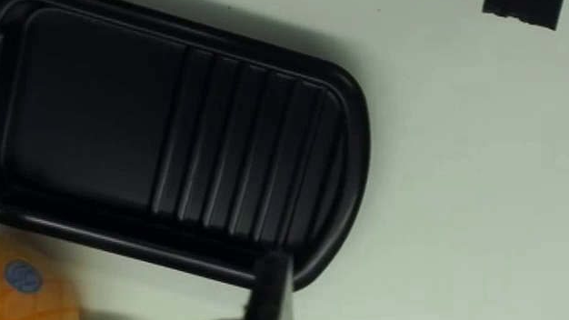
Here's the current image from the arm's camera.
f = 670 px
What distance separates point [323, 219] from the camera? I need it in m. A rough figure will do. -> 0.43
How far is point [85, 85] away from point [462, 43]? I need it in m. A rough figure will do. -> 0.24
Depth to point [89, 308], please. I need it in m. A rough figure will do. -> 0.47
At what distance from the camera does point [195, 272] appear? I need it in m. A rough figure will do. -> 0.43
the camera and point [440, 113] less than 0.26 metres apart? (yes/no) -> no
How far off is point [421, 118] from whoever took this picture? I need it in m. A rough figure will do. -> 0.44
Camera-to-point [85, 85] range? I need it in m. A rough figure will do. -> 0.44
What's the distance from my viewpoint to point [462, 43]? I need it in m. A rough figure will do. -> 0.43
